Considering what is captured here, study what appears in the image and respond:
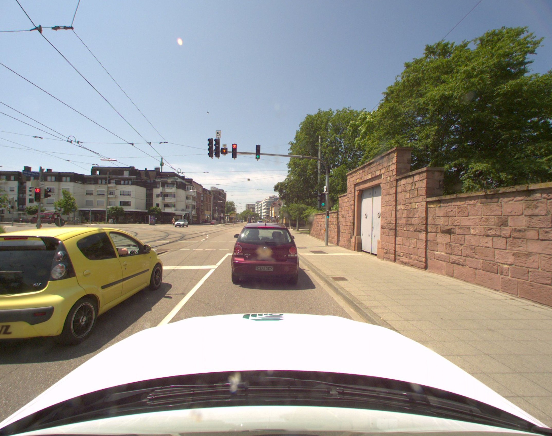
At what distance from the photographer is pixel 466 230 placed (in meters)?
5.86

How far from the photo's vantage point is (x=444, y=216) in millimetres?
6533

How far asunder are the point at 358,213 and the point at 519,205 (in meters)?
7.62

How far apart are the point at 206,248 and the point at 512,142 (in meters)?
17.2

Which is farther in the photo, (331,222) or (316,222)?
(316,222)

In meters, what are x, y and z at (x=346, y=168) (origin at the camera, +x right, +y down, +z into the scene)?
(6.86, -4.79, 25.09)

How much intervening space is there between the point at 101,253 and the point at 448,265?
7.44 meters

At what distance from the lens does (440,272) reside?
6652 mm

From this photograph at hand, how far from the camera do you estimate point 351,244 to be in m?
12.7

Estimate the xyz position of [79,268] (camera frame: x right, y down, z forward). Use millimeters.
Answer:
(-2546, 637, 3044)

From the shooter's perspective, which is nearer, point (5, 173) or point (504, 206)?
point (504, 206)

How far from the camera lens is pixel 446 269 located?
6476mm

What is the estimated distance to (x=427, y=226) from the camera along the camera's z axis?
23.5ft

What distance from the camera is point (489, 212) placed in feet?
17.4

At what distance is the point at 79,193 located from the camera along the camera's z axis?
6138cm

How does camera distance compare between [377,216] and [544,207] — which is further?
[377,216]

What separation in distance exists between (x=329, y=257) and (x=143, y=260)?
6969 mm

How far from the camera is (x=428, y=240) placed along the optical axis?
7.14m

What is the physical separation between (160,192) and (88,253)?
7184cm

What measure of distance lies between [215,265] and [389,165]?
697 centimetres

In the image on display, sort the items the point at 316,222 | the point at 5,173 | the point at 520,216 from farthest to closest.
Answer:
the point at 5,173 → the point at 316,222 → the point at 520,216

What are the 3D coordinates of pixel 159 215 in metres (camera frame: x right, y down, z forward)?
(-31.27, -0.72, 64.73)

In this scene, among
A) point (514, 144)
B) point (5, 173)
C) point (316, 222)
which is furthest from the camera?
point (5, 173)
